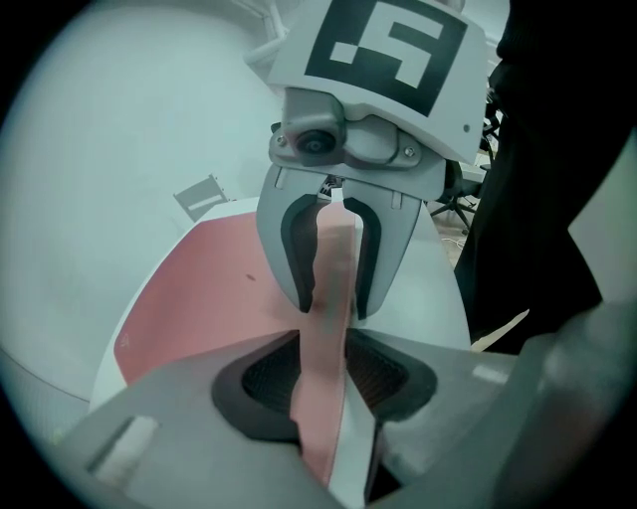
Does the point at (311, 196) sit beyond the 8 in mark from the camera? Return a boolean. false
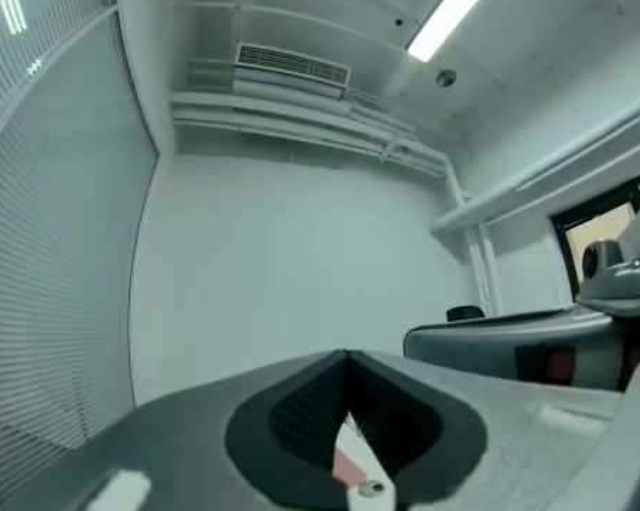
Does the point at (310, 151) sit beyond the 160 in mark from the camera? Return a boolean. false
